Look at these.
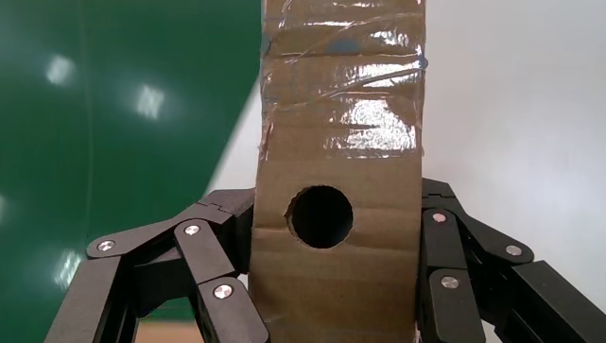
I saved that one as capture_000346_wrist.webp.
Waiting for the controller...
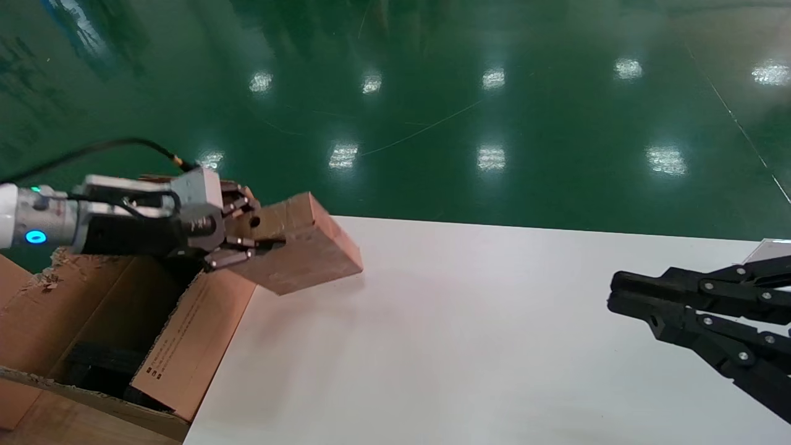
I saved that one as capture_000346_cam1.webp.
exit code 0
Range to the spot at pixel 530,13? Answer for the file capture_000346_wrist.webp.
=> 45 cm
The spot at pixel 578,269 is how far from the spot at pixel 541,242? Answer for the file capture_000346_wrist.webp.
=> 4 cm
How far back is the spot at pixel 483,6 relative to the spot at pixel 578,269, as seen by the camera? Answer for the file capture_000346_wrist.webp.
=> 7 cm
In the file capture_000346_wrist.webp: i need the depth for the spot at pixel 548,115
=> 43 cm
